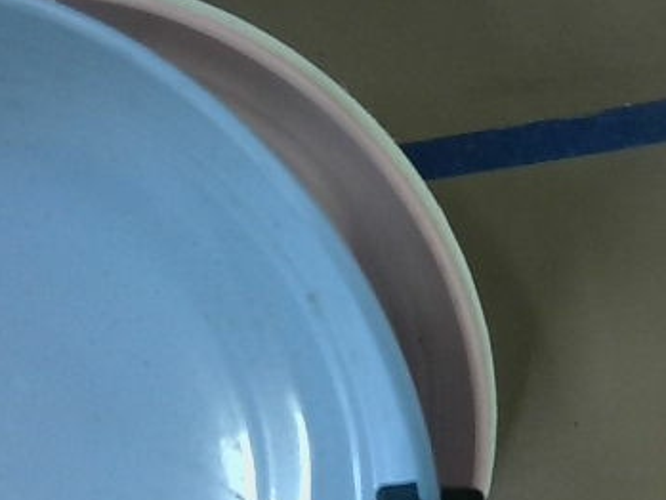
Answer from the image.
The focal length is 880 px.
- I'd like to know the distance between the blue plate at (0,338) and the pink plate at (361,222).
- About 8.4cm apart.
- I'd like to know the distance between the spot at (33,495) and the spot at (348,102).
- About 11.4cm apart.
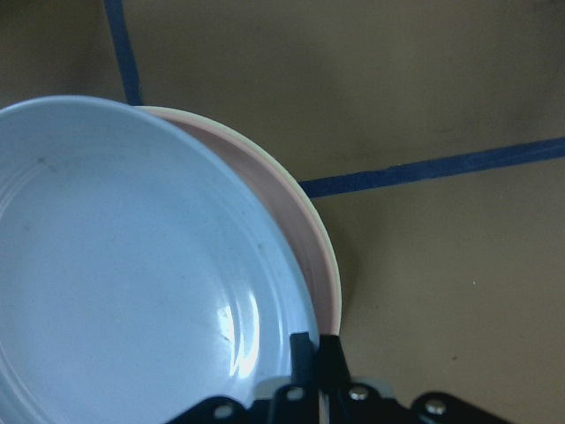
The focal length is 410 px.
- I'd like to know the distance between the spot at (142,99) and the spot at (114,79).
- About 1.9cm apart.
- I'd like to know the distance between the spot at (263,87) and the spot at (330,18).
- About 4.8cm apart.
